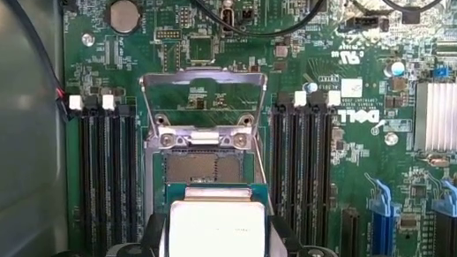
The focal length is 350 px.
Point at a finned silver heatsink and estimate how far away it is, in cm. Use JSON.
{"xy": [443, 117], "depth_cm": 21.1}
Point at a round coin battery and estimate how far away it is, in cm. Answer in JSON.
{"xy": [123, 17], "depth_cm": 22.0}
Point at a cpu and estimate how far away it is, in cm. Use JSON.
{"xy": [218, 245], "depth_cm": 13.9}
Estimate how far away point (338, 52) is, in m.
0.22
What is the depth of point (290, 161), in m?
0.23
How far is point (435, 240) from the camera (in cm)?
22.8
